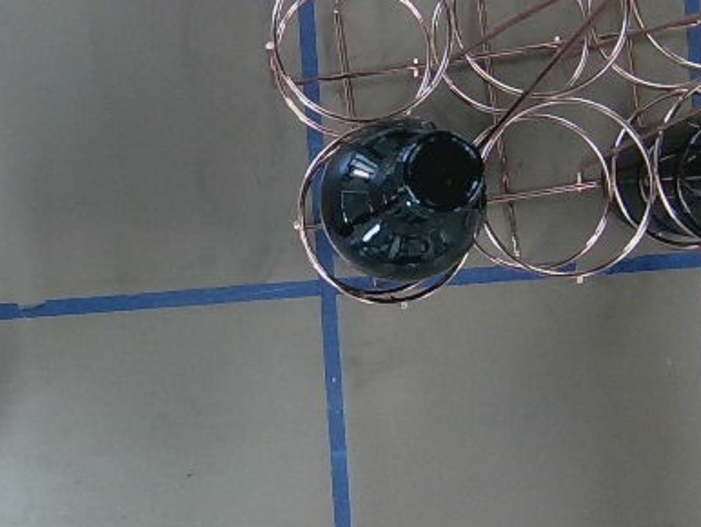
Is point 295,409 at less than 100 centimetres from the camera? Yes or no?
yes

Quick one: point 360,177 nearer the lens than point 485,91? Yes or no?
yes

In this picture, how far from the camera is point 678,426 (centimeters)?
about 53.3 centimetres

